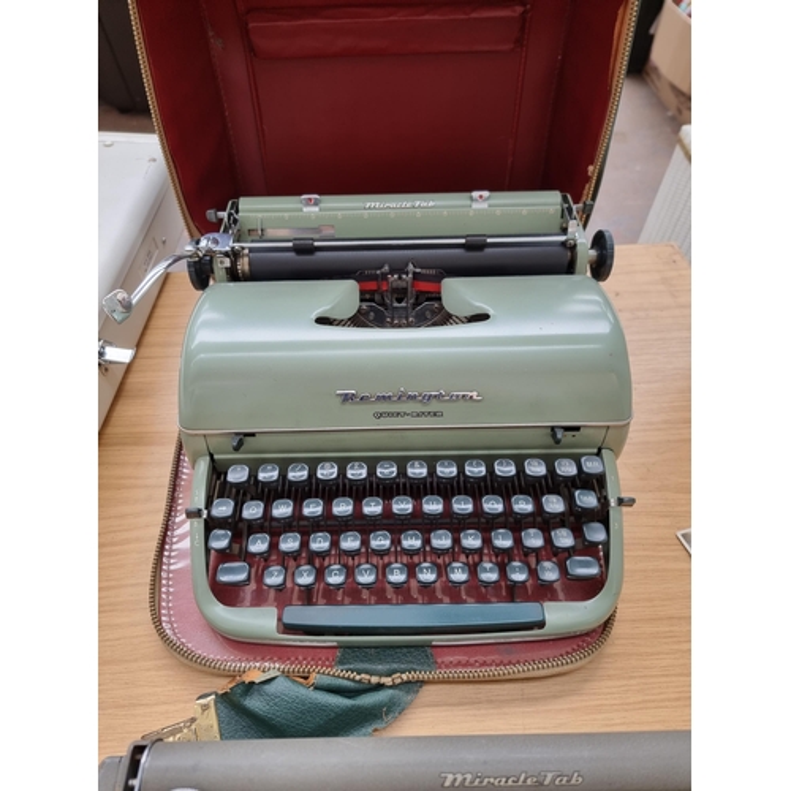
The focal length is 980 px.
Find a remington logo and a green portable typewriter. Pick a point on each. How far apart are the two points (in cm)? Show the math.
Remington logo: pixel (405, 396), depth ≈ 62.1 cm
Green portable typewriter: pixel (405, 420), depth ≈ 62.9 cm
Offset across the image ≈ 1.5 cm
Depth offset = 62.9 − 62.1 = 0.8 cm
Straight-line distance = √(offset across the image² + depth offset²) = √(1.5² + 0.8²) = 1.7 cm
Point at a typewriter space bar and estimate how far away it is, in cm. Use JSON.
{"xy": [413, 617], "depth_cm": 61.4}
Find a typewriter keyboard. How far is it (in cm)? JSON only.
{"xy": [407, 541], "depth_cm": 61.3}
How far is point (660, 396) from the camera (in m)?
0.778
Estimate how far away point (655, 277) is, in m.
0.872
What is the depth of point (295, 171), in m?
0.763
